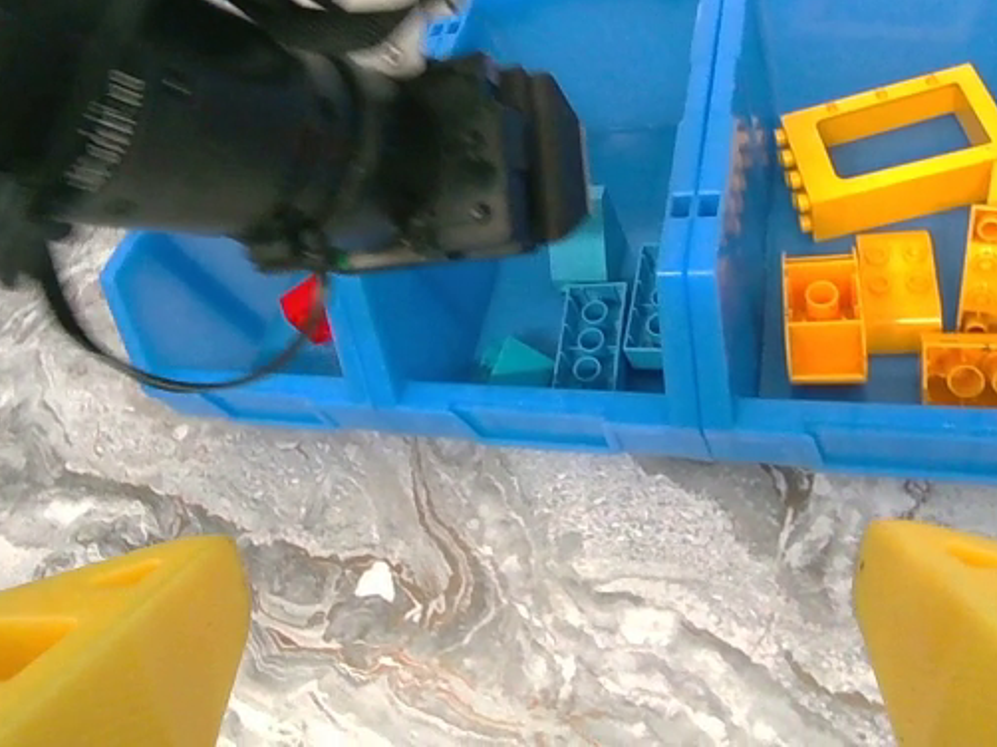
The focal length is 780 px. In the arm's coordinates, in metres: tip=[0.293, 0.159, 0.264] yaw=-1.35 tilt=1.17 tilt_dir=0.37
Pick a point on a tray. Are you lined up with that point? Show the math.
Tray: at (559, 430)
Where the gripper would land if lowered vertically: below the picture
Gap right in the picture ≈ -0.065 m
Gap up in the picture ≈ 0.135 m
Picture right, in the arm's axes = (cos(yaw), sin(yaw)) = (cos(-1.35), sin(-1.35)) = (0.219, -0.976)
Picture up, in the arm's axes = (-sin(yaw), cos(yaw)) = (0.976, 0.219)
Move = gap right × picture right + gap up × picture up = -0.065 × (0.219, -0.976) + 0.135 × (0.976, 0.219) = (0.118, 0.093) m
Target = tip + move = (0.293, 0.159) + (0.118, 0.093) = (0.411, 0.252) m
Distance to move = √(0.118² + 0.093²) = 0.150 m
Lined up (within 0.02 m)? 0.150 ≥ 0.02, so no
